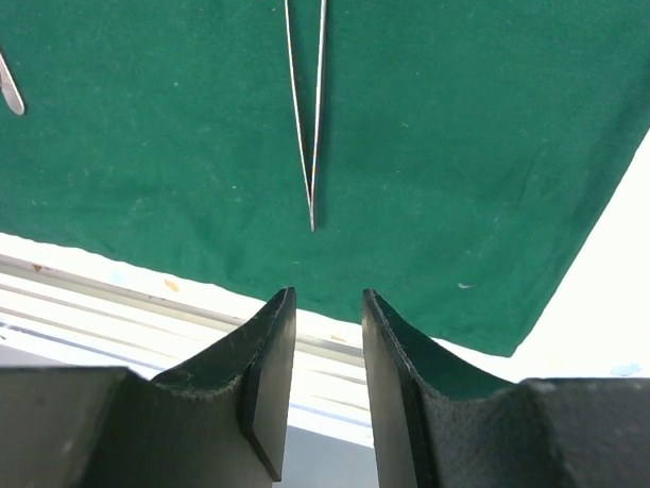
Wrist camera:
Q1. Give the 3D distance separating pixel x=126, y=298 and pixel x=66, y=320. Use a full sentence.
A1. The distance of pixel x=126, y=298 from pixel x=66, y=320 is about 7.3cm.

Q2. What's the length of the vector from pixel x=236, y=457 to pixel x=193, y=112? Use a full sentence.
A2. The vector from pixel x=236, y=457 to pixel x=193, y=112 has a length of 18.1cm.

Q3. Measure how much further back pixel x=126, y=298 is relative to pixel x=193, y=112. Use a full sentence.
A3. Depth-wise, pixel x=126, y=298 exceeds pixel x=193, y=112 by 9.9cm.

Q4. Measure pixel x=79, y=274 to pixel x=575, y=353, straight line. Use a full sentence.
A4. The straight-line distance between pixel x=79, y=274 and pixel x=575, y=353 is 33.3cm.

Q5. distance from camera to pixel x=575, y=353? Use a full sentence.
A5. Pixel x=575, y=353 appears at a camera distance of 24.1cm.

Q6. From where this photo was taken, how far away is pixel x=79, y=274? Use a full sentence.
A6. The distance between the camera and pixel x=79, y=274 comes out to 30.1cm.

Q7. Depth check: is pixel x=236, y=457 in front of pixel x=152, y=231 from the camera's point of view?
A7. Yes

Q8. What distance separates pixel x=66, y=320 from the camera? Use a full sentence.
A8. The distance between the camera and pixel x=66, y=320 comes out to 33.4cm.

